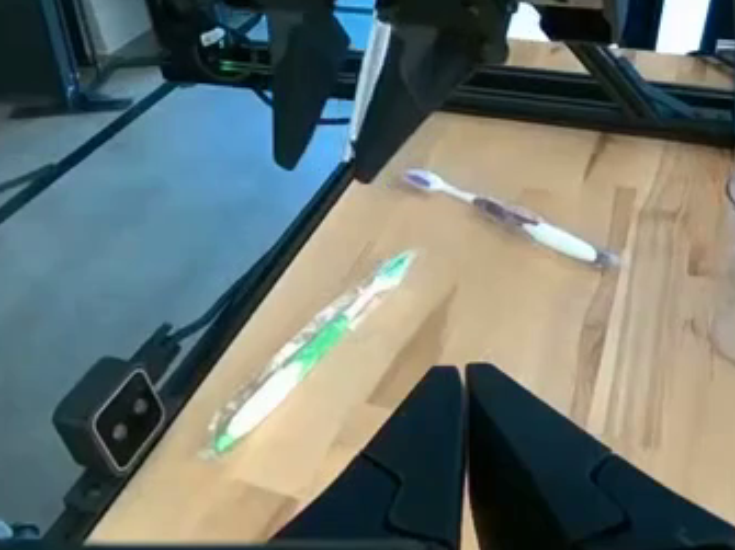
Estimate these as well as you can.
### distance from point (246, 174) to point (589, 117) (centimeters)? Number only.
162.3

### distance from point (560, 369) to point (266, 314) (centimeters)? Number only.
19.5

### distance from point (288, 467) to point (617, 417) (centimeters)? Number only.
18.4

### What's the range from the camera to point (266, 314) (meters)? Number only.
0.481

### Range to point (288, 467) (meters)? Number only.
0.387

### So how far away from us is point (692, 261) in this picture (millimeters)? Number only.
484

